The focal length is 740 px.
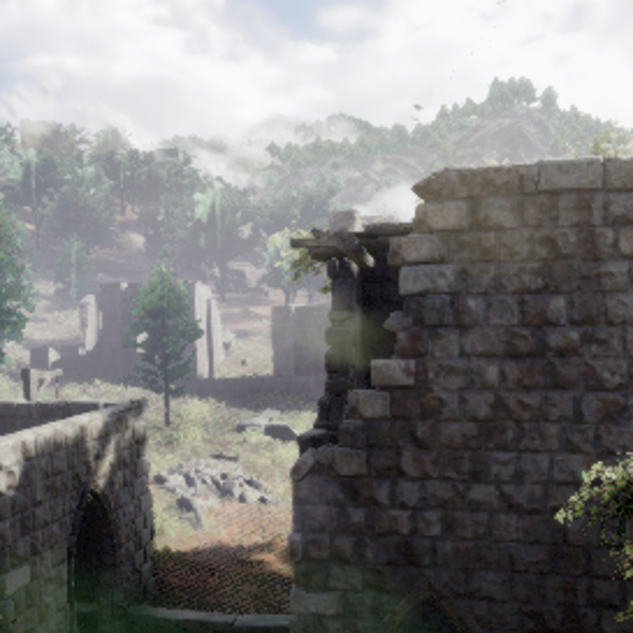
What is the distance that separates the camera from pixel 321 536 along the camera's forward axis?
10.3 metres

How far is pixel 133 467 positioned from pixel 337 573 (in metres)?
7.42

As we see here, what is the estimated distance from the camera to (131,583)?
15.8 meters

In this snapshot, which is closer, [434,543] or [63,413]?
[434,543]

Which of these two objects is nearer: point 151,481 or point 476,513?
point 476,513

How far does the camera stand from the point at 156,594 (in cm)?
1702

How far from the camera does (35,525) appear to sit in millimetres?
12212

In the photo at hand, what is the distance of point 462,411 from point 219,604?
1011cm

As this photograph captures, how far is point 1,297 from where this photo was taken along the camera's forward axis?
27.2 metres

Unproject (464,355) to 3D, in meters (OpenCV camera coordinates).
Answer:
(1.96, 0.59, 10.02)

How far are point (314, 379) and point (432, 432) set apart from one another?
35883 mm

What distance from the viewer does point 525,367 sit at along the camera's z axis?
32.4ft

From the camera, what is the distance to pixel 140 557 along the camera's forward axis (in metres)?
16.3

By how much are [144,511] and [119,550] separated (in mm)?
1664

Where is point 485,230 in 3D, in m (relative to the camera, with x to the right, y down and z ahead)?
(2.18, -1.04, 9.99)

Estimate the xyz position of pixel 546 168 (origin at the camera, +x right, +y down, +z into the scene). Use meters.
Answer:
(2.87, -1.79, 9.83)

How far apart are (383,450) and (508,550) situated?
2.16 meters

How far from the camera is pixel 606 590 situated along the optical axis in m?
9.68

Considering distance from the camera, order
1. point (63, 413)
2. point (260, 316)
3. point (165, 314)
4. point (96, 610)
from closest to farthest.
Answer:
point (96, 610) → point (63, 413) → point (165, 314) → point (260, 316)

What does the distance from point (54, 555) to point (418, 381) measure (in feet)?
24.5

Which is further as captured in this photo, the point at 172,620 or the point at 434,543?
the point at 172,620

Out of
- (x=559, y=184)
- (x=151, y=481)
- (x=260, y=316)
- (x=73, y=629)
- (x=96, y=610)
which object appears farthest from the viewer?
(x=260, y=316)

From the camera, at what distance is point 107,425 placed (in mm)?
15102
